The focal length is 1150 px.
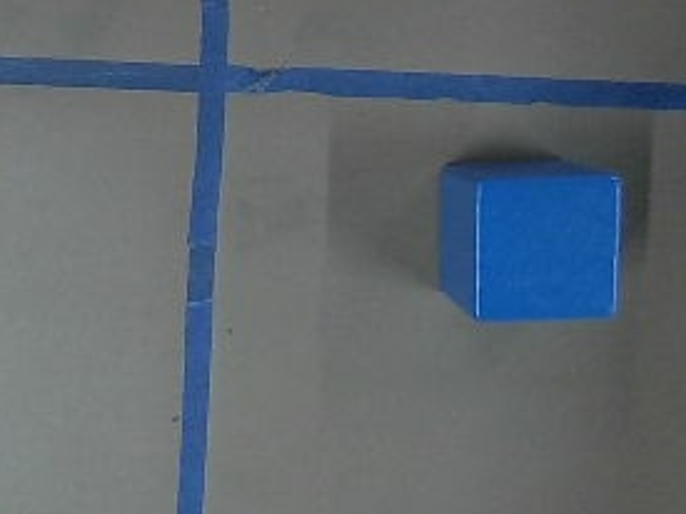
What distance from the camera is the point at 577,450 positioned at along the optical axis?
0.471m

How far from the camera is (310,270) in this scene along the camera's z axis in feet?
1.449

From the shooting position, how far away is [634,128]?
0.451m

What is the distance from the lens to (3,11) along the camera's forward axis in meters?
0.407

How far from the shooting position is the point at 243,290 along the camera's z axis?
1.440ft

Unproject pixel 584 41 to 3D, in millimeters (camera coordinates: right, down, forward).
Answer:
(88, -80, 442)

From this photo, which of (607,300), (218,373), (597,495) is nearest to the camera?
(607,300)

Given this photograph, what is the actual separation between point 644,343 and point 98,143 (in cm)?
22.5

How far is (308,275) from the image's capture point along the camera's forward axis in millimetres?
442

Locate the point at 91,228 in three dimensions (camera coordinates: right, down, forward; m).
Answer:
(-0.094, -0.011, 0.425)

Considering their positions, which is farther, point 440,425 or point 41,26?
point 440,425

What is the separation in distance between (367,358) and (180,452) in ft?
0.268

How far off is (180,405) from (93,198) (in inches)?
3.44

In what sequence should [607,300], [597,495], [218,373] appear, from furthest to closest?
[597,495]
[218,373]
[607,300]

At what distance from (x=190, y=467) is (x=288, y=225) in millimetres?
103

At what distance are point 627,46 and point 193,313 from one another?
0.622ft

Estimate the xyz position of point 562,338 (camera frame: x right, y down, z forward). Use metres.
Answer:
(0.084, 0.031, 0.462)

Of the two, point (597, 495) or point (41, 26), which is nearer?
point (41, 26)

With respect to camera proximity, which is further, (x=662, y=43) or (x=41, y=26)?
(x=662, y=43)

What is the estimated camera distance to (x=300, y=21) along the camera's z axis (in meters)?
0.424

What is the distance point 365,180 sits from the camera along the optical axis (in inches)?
17.27

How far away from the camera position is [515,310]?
0.404 m

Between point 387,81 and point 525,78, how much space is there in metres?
0.051
